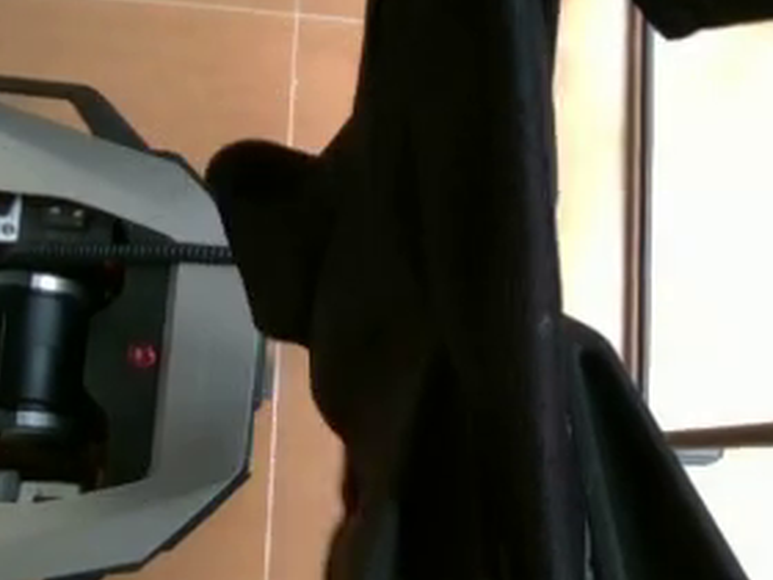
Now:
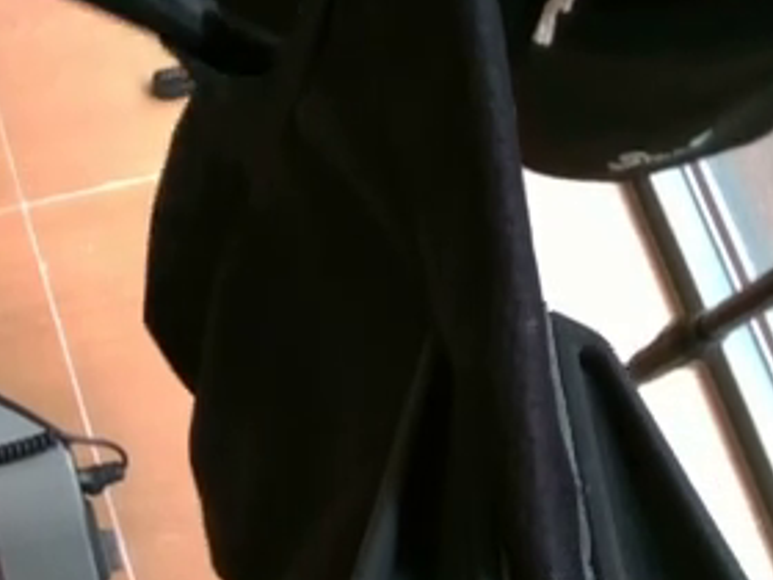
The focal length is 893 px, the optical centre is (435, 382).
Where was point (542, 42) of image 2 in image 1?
out of view
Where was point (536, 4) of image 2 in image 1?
out of view
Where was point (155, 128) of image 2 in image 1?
out of view
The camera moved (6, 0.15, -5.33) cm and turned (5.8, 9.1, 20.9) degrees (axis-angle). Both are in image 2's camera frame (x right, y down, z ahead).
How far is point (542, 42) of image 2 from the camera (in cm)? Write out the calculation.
In image 1: out of view, so can't triangulate
Depth ~ 59.0 cm
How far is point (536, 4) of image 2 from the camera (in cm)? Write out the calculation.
In image 1: out of view, so can't triangulate
Depth ~ 56.1 cm
